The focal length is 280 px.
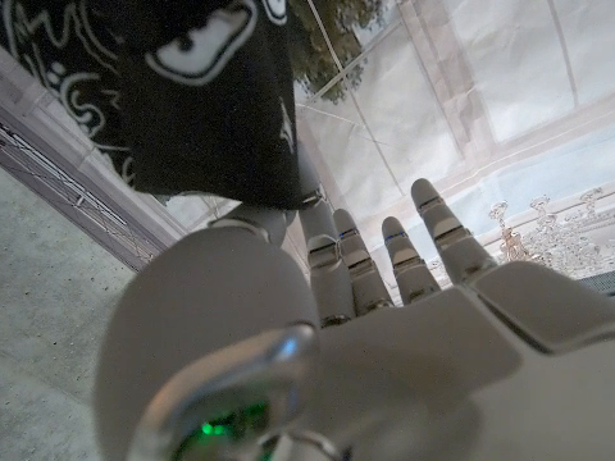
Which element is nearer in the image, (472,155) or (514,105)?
(514,105)

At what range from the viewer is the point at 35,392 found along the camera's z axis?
1.979ft

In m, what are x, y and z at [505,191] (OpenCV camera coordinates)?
(0.261, -0.047, 0.349)

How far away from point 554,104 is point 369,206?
227 mm

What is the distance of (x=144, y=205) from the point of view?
611 millimetres

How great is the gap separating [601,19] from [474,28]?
0.107 meters

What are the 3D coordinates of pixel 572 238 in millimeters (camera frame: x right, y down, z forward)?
(395, 11, 382)

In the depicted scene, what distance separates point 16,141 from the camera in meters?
0.567

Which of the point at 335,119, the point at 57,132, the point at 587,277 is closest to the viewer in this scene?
the point at 335,119

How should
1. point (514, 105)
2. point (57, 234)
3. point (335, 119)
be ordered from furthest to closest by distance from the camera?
point (57, 234), point (335, 119), point (514, 105)

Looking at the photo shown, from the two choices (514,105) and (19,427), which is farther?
(19,427)

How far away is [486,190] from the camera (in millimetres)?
349

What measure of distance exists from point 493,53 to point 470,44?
24mm

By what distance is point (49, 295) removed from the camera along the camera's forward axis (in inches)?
26.65

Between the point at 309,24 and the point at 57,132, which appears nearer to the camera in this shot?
the point at 309,24

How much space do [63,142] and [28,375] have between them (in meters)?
0.414

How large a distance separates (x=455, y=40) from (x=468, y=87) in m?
0.044

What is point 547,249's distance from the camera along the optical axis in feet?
1.325

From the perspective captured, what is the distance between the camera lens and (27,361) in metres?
0.612

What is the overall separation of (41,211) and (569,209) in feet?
3.369

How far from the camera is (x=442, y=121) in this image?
307 mm

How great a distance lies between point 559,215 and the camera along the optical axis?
36.3 centimetres

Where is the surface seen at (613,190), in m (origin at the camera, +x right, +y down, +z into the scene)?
(0.390, -0.048, 0.322)
